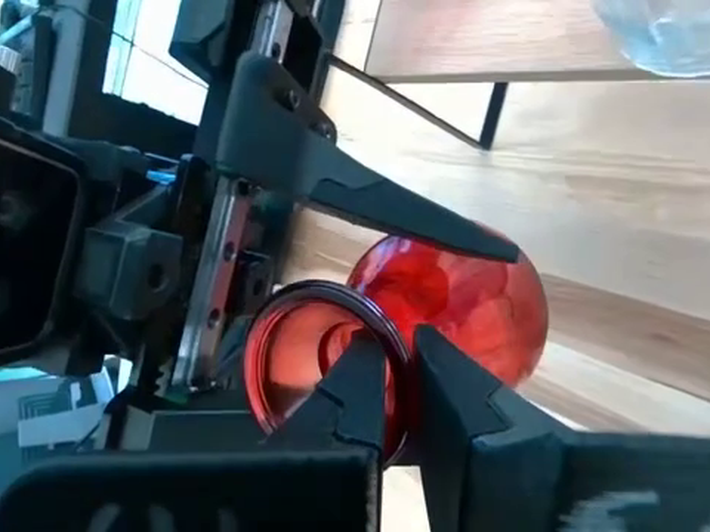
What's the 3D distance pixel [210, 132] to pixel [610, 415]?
approximately 28.9 cm
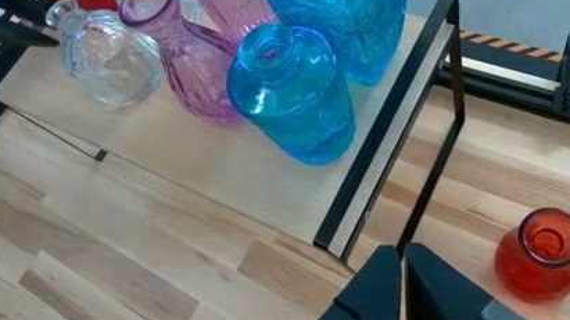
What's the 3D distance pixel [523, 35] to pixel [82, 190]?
approximately 138.4 cm
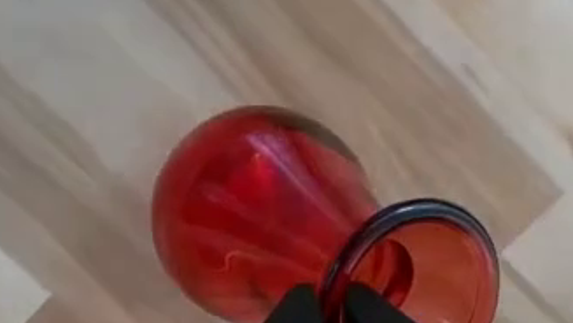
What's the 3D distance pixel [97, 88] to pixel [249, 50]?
approximately 5.7 cm
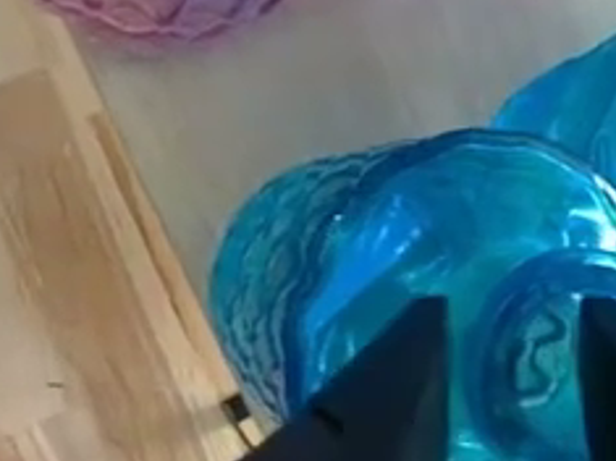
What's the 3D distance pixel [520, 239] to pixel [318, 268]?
approximately 3.0 cm
